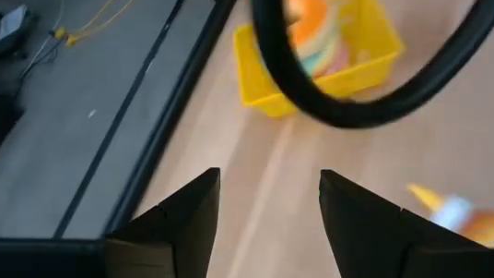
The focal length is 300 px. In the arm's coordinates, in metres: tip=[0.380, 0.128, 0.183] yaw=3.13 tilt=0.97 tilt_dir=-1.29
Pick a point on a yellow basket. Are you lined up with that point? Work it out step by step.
Yellow basket: at (370, 35)
Spot straight below the gripper: (339, 257)
Offset right in the picture ~ 0.074 m
Offset up in the picture ~ 0.213 m
Picture right, in the arm's axes = (cos(yaw), sin(yaw)) = (cos(3.13), sin(3.13)) = (-1.000, 0.012)
Picture up, in the arm's axes = (-sin(yaw), cos(yaw)) = (-0.012, -1.000)
Move = offset right * picture right + offset up * picture up = 0.074 * (-1.000, 0.012) + 0.213 * (-0.012, -1.000) = (-0.077, -0.212) m
Goal = tip + move = (0.380, 0.128) + (-0.077, -0.212) = (0.303, -0.084) m
Distance to move = sqrt((-0.077)**2 + (-0.212)**2) = 0.226 m
Lined up (within 0.02 m)? 0.226 >= 0.02, so no
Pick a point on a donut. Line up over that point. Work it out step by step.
Donut: at (310, 11)
Spot straight below the gripper: (339, 257)
Offset right in the picture ~ 0.022 m (measured in the arm's xy plane; from this camera angle, the point appears left of the landing spot)
Offset up in the picture ~ 0.193 m
Picture right, in the arm's axes = (cos(yaw), sin(yaw)) = (cos(3.13), sin(3.13)) = (-1.000, 0.012)
Picture up, in the arm's axes = (-sin(yaw), cos(yaw)) = (-0.012, -1.000)
Move = offset right * picture right + offset up * picture up = 0.022 * (-1.000, 0.012) + 0.193 * (-0.012, -1.000) = (-0.024, -0.193) m
Goal = tip + move = (0.380, 0.128) + (-0.024, -0.193) = (0.356, -0.065) m
Distance to move = sqrt((-0.024)**2 + (-0.193)**2) = 0.194 m
Lined up before moving (within 0.02 m)? 0.194 >= 0.02, so no
